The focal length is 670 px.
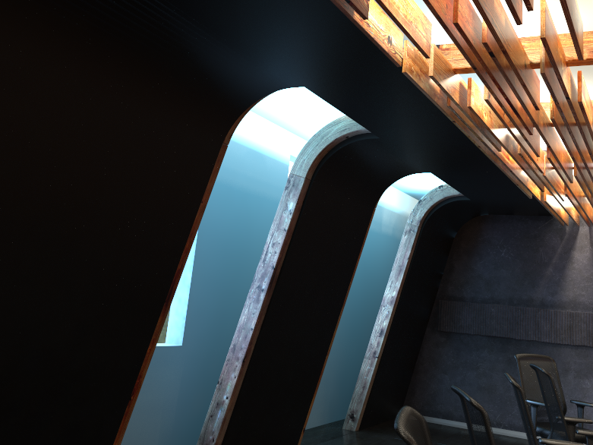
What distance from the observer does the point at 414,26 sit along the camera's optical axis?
331 cm

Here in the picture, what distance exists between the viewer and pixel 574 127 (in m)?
4.88

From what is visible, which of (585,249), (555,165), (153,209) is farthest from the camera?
(585,249)

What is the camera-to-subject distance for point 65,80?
11.9 feet

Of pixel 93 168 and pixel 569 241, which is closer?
pixel 93 168

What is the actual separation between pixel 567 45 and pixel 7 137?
10.5ft

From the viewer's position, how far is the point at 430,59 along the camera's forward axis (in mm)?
3820

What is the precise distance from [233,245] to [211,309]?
27.9 inches

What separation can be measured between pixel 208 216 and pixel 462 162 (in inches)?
103

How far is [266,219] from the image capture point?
25.8ft

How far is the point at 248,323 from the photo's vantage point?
6203 millimetres

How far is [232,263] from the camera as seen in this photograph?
7.28 m

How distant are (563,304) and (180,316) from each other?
569cm

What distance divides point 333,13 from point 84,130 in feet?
5.22

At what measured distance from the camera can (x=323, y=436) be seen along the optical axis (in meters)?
8.57

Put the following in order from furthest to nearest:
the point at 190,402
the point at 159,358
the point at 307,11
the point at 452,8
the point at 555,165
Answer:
the point at 190,402 → the point at 159,358 → the point at 555,165 → the point at 307,11 → the point at 452,8

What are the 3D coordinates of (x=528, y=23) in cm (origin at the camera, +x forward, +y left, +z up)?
(442, -161, 137)

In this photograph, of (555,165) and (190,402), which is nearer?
(555,165)

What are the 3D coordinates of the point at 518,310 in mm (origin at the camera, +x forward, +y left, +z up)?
(9842, -3211, -1268)

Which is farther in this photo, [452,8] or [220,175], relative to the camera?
[220,175]

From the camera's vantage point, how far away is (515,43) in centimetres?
352

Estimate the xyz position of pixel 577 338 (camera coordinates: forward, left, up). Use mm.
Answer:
(9420, -3883, -1585)

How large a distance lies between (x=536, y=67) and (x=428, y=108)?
1055mm
